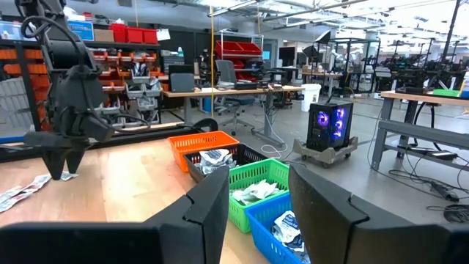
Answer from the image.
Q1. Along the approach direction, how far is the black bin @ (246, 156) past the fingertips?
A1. Approximately 41 cm.

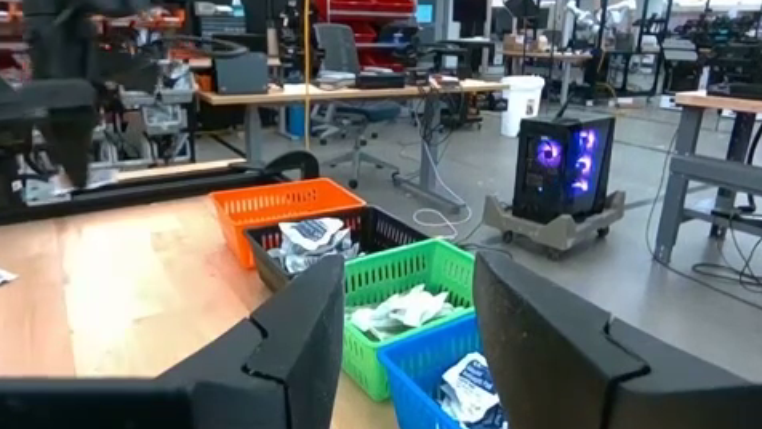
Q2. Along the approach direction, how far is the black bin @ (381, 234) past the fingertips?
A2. Approximately 41 cm.

